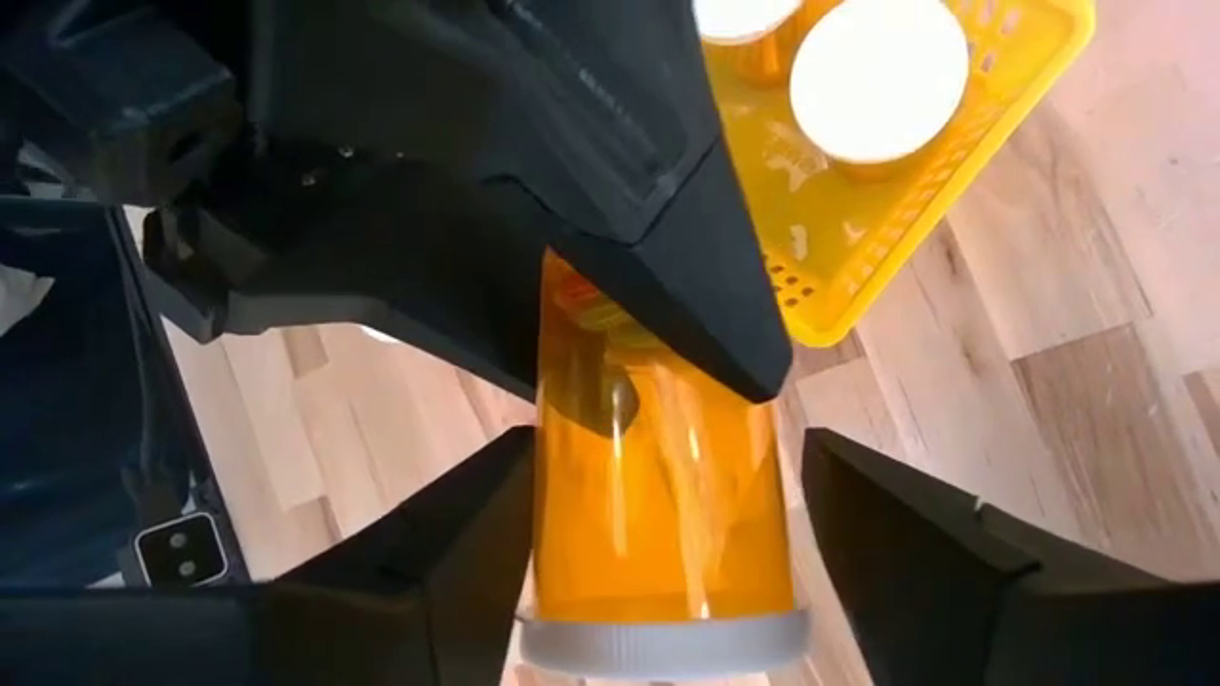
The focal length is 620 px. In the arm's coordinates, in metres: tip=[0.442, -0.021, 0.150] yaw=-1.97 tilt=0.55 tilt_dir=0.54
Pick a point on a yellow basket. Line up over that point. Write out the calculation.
Yellow basket: at (841, 225)
Where the gripper would land: (681, 447)
Offset right in the image ≈ 0.009 m
Offset up in the image ≈ 0.057 m
Image right, in the arm's axes = (cos(yaw), sin(yaw)) = (cos(-1.97), sin(-1.97)) = (-0.389, -0.921)
Image up, in the arm's axes = (-sin(yaw), cos(yaw)) = (0.921, -0.389)
Move = offset right × image right + offset up × image up = 0.009 × (-0.389, -0.921) + 0.057 × (0.921, -0.389) = (0.049, -0.030) m
Goal = tip + move = (0.442, -0.021) + (0.049, -0.030) = (0.491, -0.051) m
Distance to move = √(0.049² + (-0.030)²) = 0.057 m
Lined up already (within 0.02 m)? 0.057 ≥ 0.02, so no
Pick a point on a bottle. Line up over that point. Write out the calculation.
Bottle: at (662, 572)
Where the gripper would land: (681, 447)
Offset right in the image ≈ 0.006 m, after correcting for the viewing angle (in raw pixels, the point is left of the landing spot)
Offset up in the image ≈ -0.013 m
Image right, in the arm's axes = (cos(yaw), sin(yaw)) = (cos(-1.97), sin(-1.97)) = (-0.389, -0.921)
Image up, in the arm's axes = (-sin(yaw), cos(yaw)) = (0.921, -0.389)
Move = offset right × image right + offset up × image up = 0.006 × (-0.389, -0.921) + (-0.013) × (0.921, -0.389) = (-0.014, 0.000) m
Goal = tip + move = (0.442, -0.021) + (-0.014, 0.000) = (0.428, -0.021) m
Distance to move = √((-0.014)² + 0.000²) = 0.014 m
Lined up already (within 0.02 m)? 0.014 < 0.02, so yes
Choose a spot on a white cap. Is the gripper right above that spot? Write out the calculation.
White cap: at (700, 648)
Where the gripper would land: (681, 447)
Offset right in the image ≈ 0.013 m
Offset up in the image ≈ -0.021 m
Image right, in the arm's axes = (cos(yaw), sin(yaw)) = (cos(-1.97), sin(-1.97)) = (-0.389, -0.921)
Image up, in the arm's axes = (-sin(yaw), cos(yaw)) = (0.921, -0.389)
Move = offset right × image right + offset up × image up = 0.013 × (-0.389, -0.921) + (-0.021) × (0.921, -0.389) = (-0.024, -0.004) m
Goal = tip + move = (0.442, -0.021) + (-0.024, -0.004) = (0.418, -0.025) m
Distance to move = √((-0.024)² + (-0.004)²) = 0.024 m
Lined up (within 0.02 m)? 0.024 ≥ 0.02, so no
